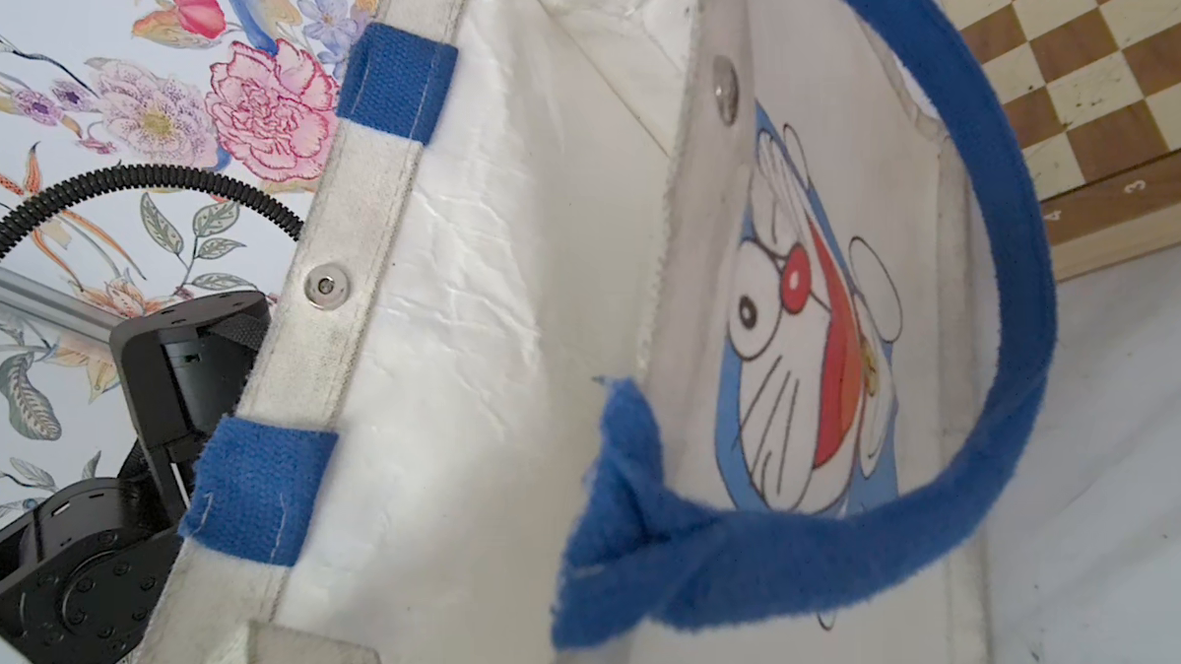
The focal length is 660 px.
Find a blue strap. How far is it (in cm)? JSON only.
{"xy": [397, 80], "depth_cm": 24.6}
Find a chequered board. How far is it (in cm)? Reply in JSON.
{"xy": [1146, 23], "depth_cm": 26.0}
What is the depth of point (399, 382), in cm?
23.3
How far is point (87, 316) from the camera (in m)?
0.838
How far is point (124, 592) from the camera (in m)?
0.283
